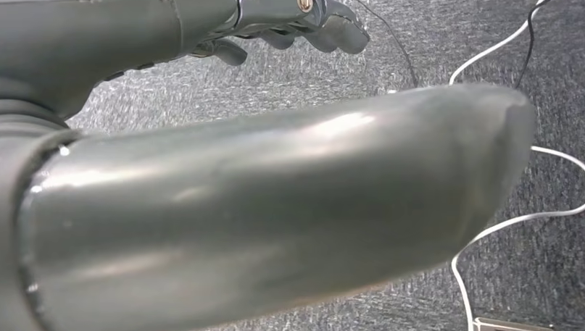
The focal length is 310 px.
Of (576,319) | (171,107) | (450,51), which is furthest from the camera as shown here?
(171,107)

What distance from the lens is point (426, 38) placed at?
2.270 ft

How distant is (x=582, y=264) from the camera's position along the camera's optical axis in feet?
1.596

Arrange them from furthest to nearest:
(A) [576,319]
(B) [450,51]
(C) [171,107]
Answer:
1. (C) [171,107]
2. (B) [450,51]
3. (A) [576,319]

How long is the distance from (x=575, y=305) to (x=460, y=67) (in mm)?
453

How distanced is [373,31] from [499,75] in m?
0.293

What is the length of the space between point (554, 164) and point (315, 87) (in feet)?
1.632

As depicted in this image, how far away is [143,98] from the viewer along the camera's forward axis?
0.949 meters

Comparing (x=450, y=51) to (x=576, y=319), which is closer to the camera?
(x=576, y=319)

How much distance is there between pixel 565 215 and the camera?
509 millimetres

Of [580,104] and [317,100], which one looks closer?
[580,104]

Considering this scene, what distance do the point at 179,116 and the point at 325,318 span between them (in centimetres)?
65.4

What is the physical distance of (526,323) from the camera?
482 mm

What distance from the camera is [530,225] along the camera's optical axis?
1.708 ft

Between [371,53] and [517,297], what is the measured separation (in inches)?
22.17

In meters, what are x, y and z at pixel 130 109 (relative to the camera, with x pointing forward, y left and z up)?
(0.948, 0.496, 0.170)

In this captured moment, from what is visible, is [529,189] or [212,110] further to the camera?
[212,110]

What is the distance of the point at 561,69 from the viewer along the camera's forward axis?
1.898ft

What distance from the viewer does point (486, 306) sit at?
50.8cm

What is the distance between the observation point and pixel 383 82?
703mm

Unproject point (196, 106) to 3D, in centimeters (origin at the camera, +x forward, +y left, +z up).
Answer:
(89.1, 27.5, 16.8)

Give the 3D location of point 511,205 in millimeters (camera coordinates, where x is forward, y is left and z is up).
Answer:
(536, -378, -69)

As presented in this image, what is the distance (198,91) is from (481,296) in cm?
82.9
